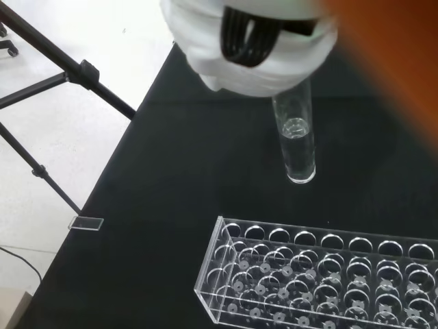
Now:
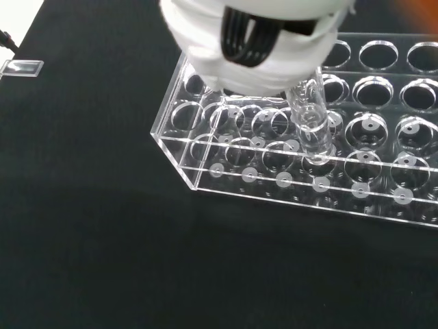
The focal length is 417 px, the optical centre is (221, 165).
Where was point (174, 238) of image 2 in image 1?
out of view
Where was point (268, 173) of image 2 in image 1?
[267, 315]
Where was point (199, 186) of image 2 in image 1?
[219, 320]
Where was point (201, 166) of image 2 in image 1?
[221, 308]
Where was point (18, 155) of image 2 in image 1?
[85, 292]
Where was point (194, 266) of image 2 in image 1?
out of view
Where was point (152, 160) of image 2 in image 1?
[184, 301]
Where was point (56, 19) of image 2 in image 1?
[113, 186]
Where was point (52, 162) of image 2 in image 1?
[110, 299]
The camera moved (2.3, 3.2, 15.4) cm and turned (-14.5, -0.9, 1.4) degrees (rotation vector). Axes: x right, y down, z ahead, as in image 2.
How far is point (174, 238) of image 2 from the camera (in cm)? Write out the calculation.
In image 1: out of view, so can't triangulate
Depth by eye ≈ 28.1 cm
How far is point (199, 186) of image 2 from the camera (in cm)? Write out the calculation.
In image 1: (219, 320)
Lens distortion: small
Corrected for the turn = (219, 320) rotated by (14.5, 0.9, -1.4) degrees = (228, 208)
Disparity in x = 228 − 199 = 29 px
Pixels from centre = 228 − 221 = 7 px
Depth = (focal length × move right − pixels from centre × move ahead) ÷ disparity = (417 × 2.3 − 7 × 15.4) ÷ 29 = (959.1 − 107.8) ÷ 29 = 851.3 ÷ 29 = 29.4 cm
